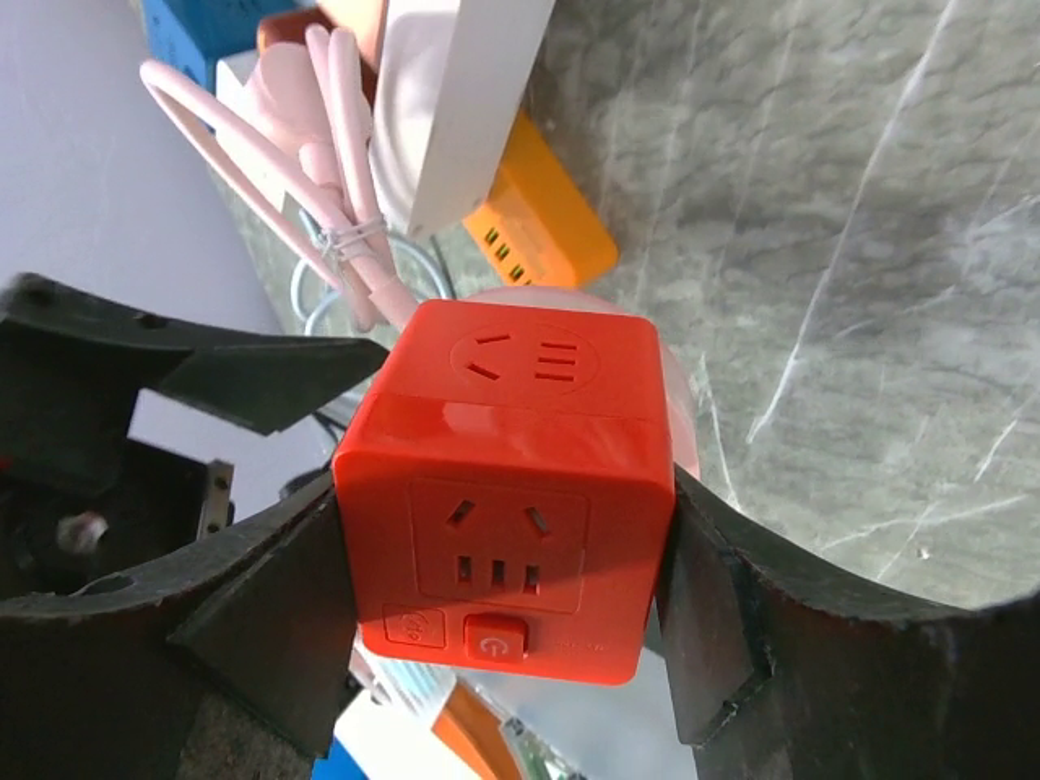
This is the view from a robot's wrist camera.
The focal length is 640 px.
Quick check: width of the red cube socket? (Unit: millimeters) Digits only.
57
I'm wondering how far the orange socket block located at (545, 238) is from the white power strip located at (455, 99). (Unit: millimeters) Digits only.
79
Find the distance between the grey marble table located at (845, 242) and the red cube socket located at (511, 473). (Unit: millimeters) Digits only.
175
Depth reading at the red cube socket? (Unit: millimeters) Digits only.
104
